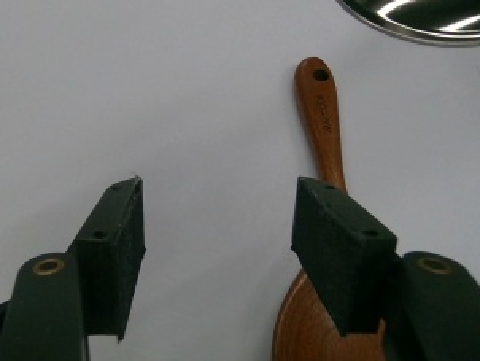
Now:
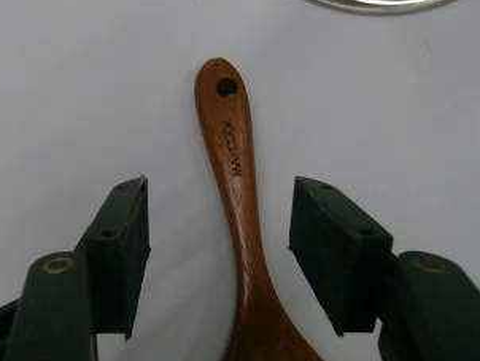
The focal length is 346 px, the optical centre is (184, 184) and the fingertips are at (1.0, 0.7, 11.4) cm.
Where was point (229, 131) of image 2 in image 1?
[322, 102]
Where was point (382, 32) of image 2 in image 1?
[441, 57]
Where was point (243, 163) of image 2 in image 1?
[332, 123]
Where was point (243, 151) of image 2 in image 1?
[333, 116]
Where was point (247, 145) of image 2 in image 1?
[335, 113]
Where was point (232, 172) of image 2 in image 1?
[324, 128]
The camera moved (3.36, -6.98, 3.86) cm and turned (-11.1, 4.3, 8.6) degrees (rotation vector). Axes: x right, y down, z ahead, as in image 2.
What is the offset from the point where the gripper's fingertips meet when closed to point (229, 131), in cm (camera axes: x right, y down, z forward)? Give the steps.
Same point in image 1: (322, 102)
Lens distortion: small
With the camera's turn undone = (322, 102) rotated by (11.1, -4.3, -8.6) degrees = (282, 11)
Parallax in y = 11 - 131 = -120 px
Pixels from centre = 11 - 184 = -173 px
Depth = (focal length * move down - pixels from centre * move ahead) / parallax = (346 * (-6.98) - (-173) * 3.86) / (-120) = (-2415.08 - (-667.78)) / (-120) = -1747.3 / (-120) = 14.6 cm
Right of the camera = (x - centre x) * depth / focal length = (229 - 184) * 14.6 / 346 = 1.9 cm
Down from the camera = (y - centre y) * depth / focal length = (131 - 184) * 14.6 / 346 = -2.2 cm
Offset = (right, down, depth) - fingertips = (1.9, -2.2, 14.6) - (1.0, 0.7, 11.4) = (0.9, -2.9, 3.2) cm
Is that point where the fingertips would close? no
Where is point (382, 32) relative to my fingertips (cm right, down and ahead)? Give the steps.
Same point in image 1: (441, 57)
Lens distortion: small
With the camera's turn undone = (441, 57) rotated by (11.1, -4.3, -8.6) degrees = (399, -55)
Parallax in y = -55 - 32 = -87 px
Pixels from centre = -55 - 184 = -239 px
Depth = (focal length * move down - pixels from centre * move ahead) / parallax = (346 * (-6.98) - (-239) * 3.86) / (-87) = (-2415.08 - (-922.54)) / (-87) = -1492.54 / (-87) = 17.2 cm
Right of the camera = (x - centre x) * depth / focal length = (382 - 184) * 17.2 / 346 = 9.8 cm
Down from the camera = (y - centre y) * depth / focal length = (32 - 184) * 17.2 / 346 = -7.6 cm
Offset = (right, down, depth) - fingertips = (9.8, -7.6, 17.2) - (1.0, 0.7, 11.4) = (8.8, -8.3, 5.8) cm
Is that point where the fingertips would close? no
